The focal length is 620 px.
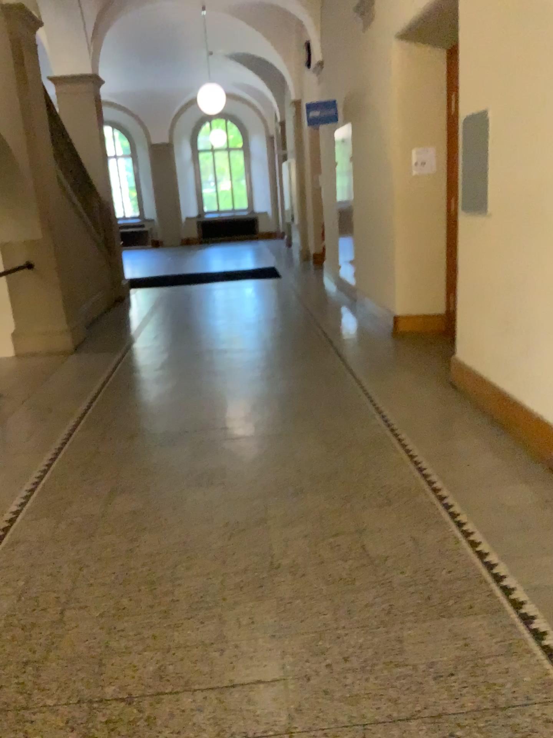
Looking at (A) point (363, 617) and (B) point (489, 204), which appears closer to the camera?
(A) point (363, 617)

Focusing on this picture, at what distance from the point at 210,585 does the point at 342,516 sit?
74 centimetres

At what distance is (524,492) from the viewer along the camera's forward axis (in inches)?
116

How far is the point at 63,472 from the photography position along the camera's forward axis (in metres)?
3.52

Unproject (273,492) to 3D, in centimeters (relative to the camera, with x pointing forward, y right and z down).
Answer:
(312, -1, 66)

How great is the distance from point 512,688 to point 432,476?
4.60 feet

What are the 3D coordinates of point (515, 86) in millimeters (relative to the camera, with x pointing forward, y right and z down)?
(3234, 1254, -1431)

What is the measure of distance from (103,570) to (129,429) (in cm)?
162

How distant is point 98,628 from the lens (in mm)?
2203

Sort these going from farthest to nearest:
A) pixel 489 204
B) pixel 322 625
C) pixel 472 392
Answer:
pixel 472 392
pixel 489 204
pixel 322 625

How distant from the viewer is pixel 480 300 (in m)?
3.96

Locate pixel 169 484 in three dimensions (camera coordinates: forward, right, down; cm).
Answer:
(329, -56, 65)

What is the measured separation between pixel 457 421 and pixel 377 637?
2.06 m

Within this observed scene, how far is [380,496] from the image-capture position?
3.01 metres

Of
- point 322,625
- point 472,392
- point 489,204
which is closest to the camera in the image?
point 322,625

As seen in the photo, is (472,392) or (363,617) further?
(472,392)

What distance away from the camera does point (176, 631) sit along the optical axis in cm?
216

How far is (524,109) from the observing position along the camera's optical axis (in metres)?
3.16

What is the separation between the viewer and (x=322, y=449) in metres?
3.60

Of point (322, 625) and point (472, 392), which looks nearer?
point (322, 625)

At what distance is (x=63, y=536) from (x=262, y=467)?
1094mm

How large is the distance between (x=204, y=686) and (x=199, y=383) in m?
3.15

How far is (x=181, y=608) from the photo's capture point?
2279 mm
